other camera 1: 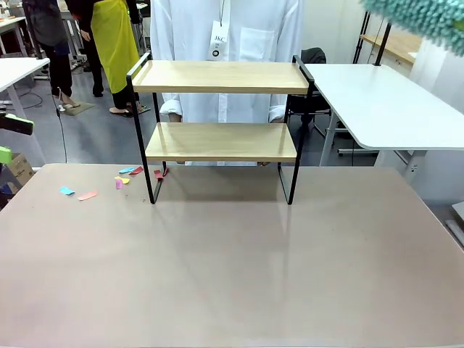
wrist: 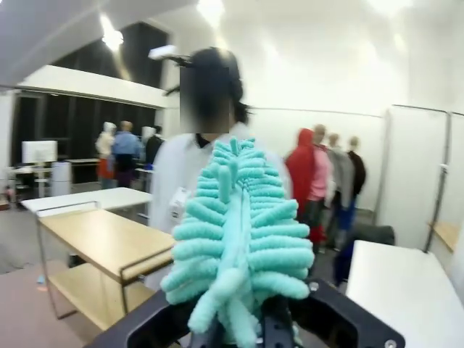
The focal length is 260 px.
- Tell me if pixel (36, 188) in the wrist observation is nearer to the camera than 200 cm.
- no
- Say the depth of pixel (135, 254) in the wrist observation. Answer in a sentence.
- It's 45 cm away.
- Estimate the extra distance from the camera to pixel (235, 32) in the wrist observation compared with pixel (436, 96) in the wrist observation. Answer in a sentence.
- It's 143 cm deeper.
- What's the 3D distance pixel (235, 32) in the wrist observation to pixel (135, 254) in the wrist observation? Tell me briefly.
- Estimated: 657 cm.
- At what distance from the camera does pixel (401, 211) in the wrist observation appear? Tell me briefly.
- Roughly 306 cm from the viewpoint.
